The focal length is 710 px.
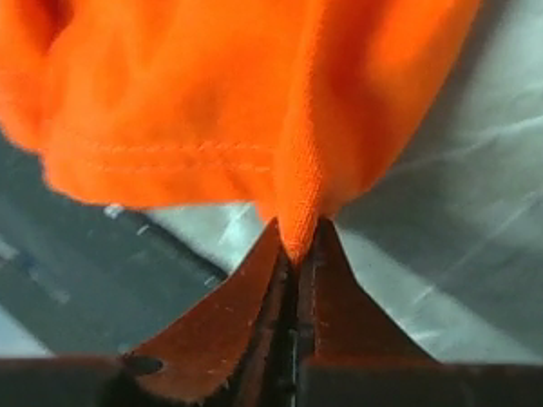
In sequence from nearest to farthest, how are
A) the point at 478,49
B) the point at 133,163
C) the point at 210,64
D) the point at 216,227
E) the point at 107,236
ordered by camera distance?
1. the point at 478,49
2. the point at 210,64
3. the point at 133,163
4. the point at 216,227
5. the point at 107,236

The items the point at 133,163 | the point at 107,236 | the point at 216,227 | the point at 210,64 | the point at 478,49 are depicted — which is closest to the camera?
the point at 478,49

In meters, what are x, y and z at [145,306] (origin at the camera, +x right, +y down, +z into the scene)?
(-0.041, 0.033, 0.241)

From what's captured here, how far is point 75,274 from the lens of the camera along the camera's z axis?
0.266 metres

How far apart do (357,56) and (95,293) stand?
0.574 feet

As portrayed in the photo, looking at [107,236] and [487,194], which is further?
[107,236]

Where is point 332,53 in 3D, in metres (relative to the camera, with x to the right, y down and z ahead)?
(0.010, -0.024, 0.114)

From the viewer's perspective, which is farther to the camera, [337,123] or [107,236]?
[107,236]

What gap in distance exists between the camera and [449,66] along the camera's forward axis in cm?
11.3

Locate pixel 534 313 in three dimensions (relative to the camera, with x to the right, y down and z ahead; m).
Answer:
(0.050, 0.021, 0.133)

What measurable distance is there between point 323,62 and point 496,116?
1.22 inches

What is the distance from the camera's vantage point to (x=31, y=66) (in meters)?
0.178

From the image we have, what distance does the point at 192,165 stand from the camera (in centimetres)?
15.6

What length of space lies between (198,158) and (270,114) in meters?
0.024

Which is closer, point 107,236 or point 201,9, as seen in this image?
point 201,9

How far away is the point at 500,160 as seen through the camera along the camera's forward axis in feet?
0.397

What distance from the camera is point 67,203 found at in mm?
245

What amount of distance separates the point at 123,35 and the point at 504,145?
82mm

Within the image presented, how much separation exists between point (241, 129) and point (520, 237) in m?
0.058

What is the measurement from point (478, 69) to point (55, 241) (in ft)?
0.628

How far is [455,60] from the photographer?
11.3 cm

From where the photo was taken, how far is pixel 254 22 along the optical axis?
12.6 centimetres

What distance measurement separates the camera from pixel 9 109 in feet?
0.620
